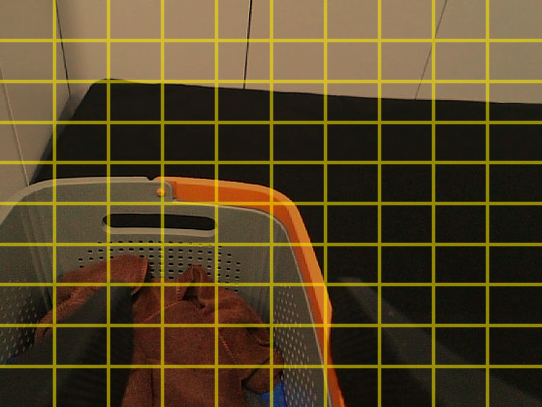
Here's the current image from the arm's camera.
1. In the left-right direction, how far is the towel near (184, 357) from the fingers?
38 millimetres to the left.
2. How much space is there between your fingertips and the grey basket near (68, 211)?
374 millimetres.
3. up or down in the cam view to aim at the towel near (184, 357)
Down.
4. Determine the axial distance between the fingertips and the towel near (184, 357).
257 millimetres.
